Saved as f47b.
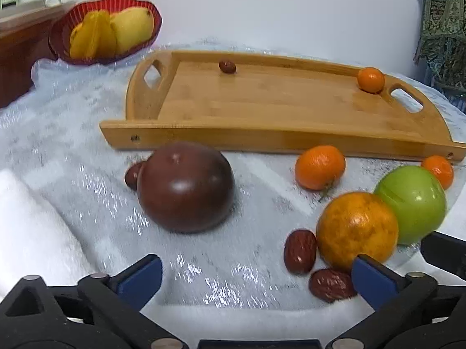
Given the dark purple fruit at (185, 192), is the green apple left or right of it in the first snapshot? right
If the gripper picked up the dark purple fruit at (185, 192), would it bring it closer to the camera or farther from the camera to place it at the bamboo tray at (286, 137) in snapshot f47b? farther
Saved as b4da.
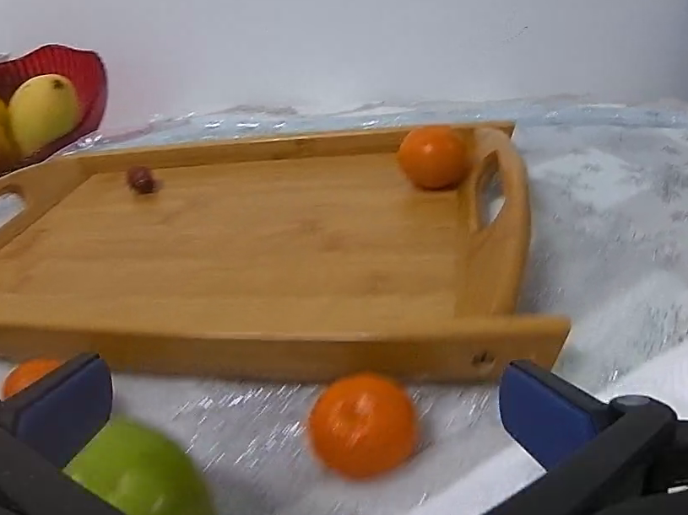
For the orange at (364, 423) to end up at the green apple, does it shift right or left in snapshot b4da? left
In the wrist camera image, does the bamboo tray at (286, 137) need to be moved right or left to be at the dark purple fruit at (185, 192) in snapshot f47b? left
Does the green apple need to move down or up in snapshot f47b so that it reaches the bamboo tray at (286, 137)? up
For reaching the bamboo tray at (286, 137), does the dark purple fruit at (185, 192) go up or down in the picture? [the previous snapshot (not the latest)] up
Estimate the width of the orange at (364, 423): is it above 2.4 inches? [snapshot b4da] no
